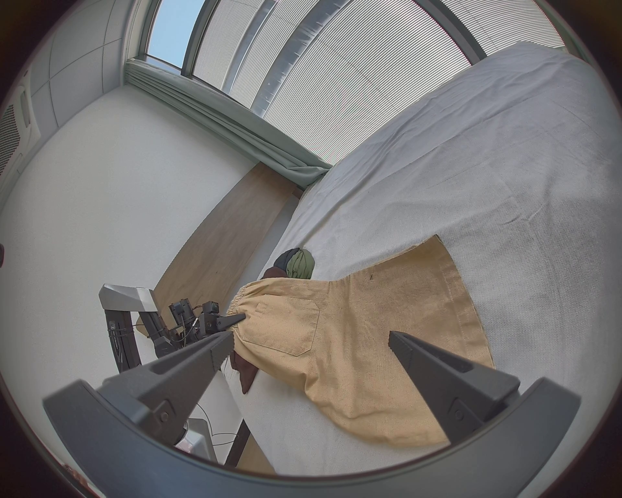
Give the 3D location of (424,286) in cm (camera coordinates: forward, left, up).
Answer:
(19.7, -15.4, -4.9)

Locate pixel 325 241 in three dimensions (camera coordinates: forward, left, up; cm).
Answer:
(55.3, -4.9, 2.6)

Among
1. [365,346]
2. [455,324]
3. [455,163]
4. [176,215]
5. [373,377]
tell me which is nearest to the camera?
[455,324]

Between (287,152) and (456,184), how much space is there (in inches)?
47.56

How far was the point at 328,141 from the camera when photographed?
3.596 feet

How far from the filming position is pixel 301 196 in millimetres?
1361

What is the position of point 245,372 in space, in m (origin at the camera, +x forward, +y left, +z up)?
(0.443, 0.207, -0.392)

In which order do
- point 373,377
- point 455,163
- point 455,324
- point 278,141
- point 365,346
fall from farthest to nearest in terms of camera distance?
point 278,141 → point 455,163 → point 365,346 → point 373,377 → point 455,324

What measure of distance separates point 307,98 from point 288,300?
122.7 cm

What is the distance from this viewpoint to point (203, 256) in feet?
2.89

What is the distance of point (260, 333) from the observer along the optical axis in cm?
28.2

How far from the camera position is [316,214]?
0.79m

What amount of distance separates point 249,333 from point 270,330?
0.139ft

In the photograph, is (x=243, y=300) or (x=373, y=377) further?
(x=243, y=300)

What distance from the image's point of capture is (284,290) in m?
0.35

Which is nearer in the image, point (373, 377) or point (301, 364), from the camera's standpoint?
point (373, 377)

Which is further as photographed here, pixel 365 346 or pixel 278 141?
pixel 278 141

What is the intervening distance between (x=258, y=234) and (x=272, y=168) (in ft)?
1.85

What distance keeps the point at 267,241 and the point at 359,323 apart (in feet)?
3.23

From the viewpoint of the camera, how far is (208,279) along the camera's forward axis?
857mm

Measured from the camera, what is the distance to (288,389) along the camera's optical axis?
28.9 centimetres

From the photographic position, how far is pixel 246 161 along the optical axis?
1.26 metres

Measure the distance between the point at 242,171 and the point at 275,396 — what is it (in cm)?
140.2
